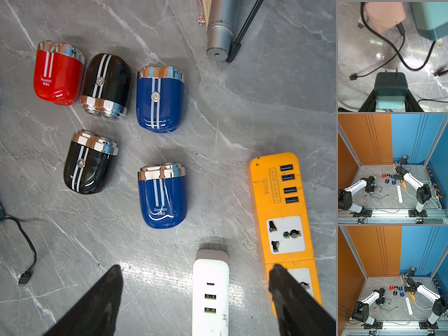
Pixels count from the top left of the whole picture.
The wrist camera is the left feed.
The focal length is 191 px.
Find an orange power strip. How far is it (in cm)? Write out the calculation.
Location: (283, 212)
Edge pixels: (257, 238), (309, 229)
Apparent size = sqrt((309 - 257)^2 + (238 - 229)^2) = 53 px
Actual size ≈ 5.2 cm
Depth = focal length * actual size / apparent size = 191 * 5.2 / 53 = 18.7 cm
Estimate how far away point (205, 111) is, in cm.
24.1
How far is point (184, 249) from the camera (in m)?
0.24
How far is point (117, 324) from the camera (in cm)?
25.1
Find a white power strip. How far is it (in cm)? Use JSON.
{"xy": [210, 295], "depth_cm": 21.4}
